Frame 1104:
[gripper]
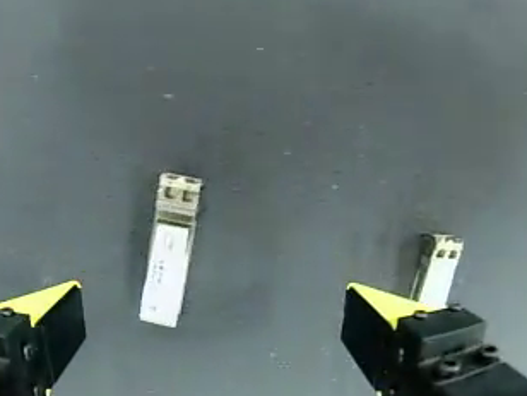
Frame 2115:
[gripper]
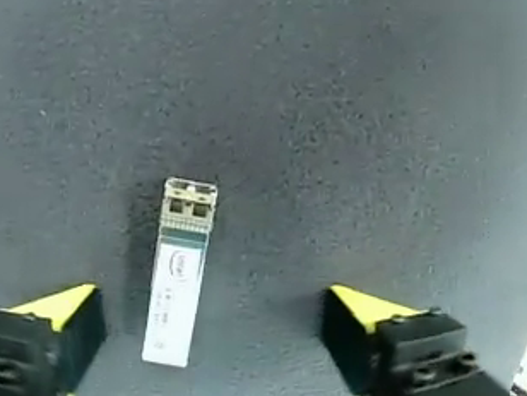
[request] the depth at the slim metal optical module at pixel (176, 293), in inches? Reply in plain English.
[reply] Around 3.7 inches.
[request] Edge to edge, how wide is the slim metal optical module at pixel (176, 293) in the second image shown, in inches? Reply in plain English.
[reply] Around 0.5 inches, I'd say.
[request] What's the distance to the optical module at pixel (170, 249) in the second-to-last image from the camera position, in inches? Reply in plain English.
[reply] The camera is 4.7 inches from the optical module at pixel (170, 249) in the second-to-last image.
